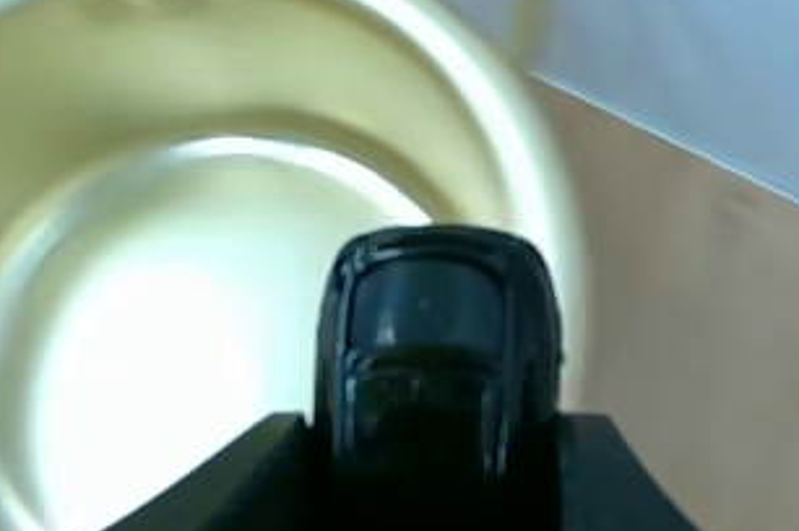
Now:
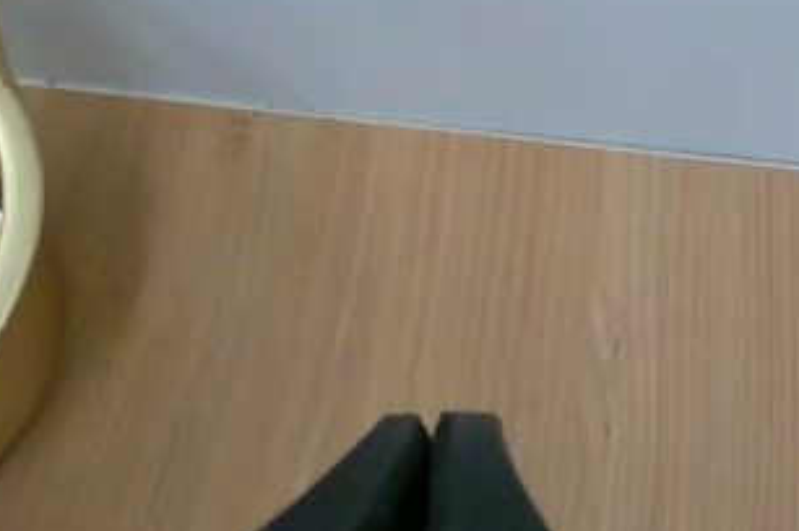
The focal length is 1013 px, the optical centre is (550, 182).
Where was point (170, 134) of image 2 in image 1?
[660, 191]
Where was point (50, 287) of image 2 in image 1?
hidden
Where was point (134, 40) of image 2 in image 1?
[673, 74]
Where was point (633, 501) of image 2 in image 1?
out of view
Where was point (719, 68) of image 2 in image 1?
out of view
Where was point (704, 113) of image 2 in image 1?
out of view
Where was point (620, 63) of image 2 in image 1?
out of view
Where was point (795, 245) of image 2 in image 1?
out of view
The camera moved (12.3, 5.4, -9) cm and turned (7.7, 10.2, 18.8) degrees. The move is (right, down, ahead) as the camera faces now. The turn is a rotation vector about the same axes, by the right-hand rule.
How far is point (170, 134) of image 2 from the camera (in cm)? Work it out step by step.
In image 1: (660, 191)
Lens distortion: small
Without the rotation = (660, 191) rotated by (-7.7, -10.2, -18.8) degrees = (502, 319)
Parallax in x = 502 − 170 = 332 px
Pixels from centre = 502 − 550 = -48 px
Depth = (focal length × move right − pixels from centre × move ahead) / parallax = (1013 × 12.3 − (-48) × (-9)) / 332 = (12459.9 − 432) / 332 = 12027.9 / 332 = 36.2 cm
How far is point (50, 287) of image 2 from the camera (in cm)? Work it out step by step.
In image 1: hidden, so can't triangulate
Depth by eye ≈ 30.2 cm
